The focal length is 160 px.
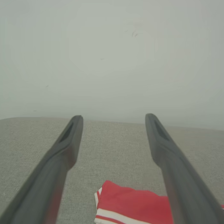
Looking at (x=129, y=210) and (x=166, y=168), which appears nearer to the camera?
(x=166, y=168)

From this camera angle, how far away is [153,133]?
0.086 metres

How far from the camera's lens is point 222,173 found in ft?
1.006

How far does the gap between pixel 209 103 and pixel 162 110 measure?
19.5 centimetres

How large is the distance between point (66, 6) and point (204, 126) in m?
0.705

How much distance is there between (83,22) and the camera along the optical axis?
1.738 feet

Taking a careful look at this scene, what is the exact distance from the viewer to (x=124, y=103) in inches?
25.40

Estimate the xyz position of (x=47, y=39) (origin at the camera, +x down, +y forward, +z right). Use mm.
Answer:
(-257, 562, -229)

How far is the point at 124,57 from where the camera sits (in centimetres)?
56.9

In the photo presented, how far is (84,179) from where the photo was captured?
288mm

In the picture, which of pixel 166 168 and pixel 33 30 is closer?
pixel 166 168

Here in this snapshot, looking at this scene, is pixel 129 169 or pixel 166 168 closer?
pixel 166 168

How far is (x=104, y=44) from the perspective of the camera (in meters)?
0.555

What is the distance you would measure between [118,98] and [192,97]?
0.980 ft

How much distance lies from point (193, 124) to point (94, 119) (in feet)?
1.410

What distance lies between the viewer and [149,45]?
54.5 centimetres

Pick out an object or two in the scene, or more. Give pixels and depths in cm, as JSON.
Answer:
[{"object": "garment", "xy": [135, 202], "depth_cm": 23.8}]

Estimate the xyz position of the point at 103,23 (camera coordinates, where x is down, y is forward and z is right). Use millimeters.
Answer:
(-299, 527, -28)
